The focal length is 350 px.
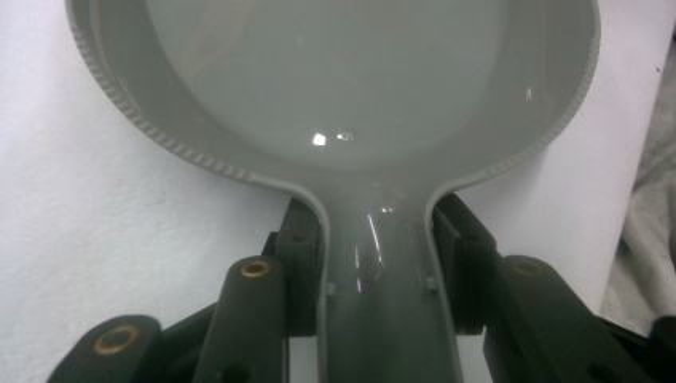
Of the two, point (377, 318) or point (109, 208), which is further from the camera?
point (109, 208)

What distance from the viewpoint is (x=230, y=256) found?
5.13 inches

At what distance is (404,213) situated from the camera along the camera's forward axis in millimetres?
95

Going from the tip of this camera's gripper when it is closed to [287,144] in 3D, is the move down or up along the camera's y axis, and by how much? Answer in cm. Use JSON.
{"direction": "up", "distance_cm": 2.6}

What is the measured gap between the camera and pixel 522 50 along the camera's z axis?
0.16 m

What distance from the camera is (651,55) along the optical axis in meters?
0.20

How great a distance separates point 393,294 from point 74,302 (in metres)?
0.12

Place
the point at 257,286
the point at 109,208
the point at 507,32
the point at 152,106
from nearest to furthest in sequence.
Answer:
the point at 257,286 → the point at 152,106 → the point at 109,208 → the point at 507,32

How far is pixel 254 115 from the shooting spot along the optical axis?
0.14 m

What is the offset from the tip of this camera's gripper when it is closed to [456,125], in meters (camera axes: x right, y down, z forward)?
(0.041, -0.036, 0.034)

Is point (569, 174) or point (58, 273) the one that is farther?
point (569, 174)

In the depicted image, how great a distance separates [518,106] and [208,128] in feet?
0.39

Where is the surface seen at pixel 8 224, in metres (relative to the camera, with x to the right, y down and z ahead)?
(-0.123, 0.012, 0.128)

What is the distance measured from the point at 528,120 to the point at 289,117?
9.3 cm

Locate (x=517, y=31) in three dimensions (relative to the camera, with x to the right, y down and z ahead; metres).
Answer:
(0.084, -0.076, 0.162)

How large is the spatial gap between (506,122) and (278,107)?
0.09 m

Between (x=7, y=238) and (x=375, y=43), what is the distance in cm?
16.5

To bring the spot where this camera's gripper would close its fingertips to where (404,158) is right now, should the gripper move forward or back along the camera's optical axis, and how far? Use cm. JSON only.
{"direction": "forward", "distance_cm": 2.1}

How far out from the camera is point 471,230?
8.0 cm

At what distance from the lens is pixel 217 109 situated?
0.14 m

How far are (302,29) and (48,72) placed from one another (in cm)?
11.1

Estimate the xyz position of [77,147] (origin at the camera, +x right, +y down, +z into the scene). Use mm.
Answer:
(-106, -18, 140)

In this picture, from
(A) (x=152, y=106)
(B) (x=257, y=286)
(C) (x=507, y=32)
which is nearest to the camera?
(B) (x=257, y=286)

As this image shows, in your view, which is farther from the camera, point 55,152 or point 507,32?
point 507,32

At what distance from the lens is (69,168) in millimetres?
137

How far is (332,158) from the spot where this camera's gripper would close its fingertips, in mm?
32

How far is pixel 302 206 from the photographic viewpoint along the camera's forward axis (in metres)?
0.10
